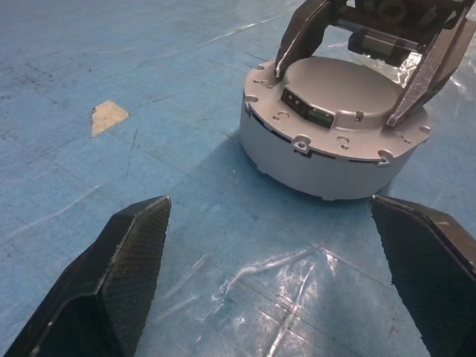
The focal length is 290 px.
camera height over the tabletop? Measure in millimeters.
It's 110 mm up.
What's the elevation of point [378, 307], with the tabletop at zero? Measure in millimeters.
It's 0 mm up.
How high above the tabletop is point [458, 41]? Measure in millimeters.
Its height is 69 mm.
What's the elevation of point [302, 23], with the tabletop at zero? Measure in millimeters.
It's 61 mm up.
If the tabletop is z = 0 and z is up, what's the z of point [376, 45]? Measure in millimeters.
Its height is 50 mm.
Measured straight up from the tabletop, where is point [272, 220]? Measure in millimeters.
Its height is 0 mm.
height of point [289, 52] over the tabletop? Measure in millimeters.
Its height is 50 mm.
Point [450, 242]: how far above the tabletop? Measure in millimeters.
It's 57 mm up.
